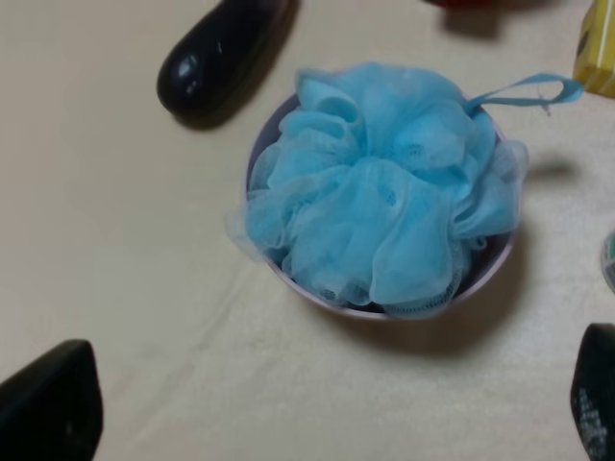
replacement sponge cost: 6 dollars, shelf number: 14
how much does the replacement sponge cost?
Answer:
the replacement sponge costs 6 dollars.
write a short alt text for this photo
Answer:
a light blue mesh bath pouf sits in a bowl on a pale surface, near an eggplant.
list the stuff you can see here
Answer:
blue bath pouf, bowl, eggplant, yellow object, red object, gripper tips
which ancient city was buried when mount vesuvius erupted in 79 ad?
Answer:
pompeii was buried by that eruption, along with nearby towns like herculaneum.
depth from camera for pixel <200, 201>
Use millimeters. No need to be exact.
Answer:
around 386 mm
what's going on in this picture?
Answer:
a camera looks down at a pale tabletop where a blue bath pouf rests in a bowl, with an eggplant and a few partly visible items around it and dark gripper tips at the bottom corners.
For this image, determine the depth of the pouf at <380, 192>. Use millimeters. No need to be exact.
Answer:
around 262 mm
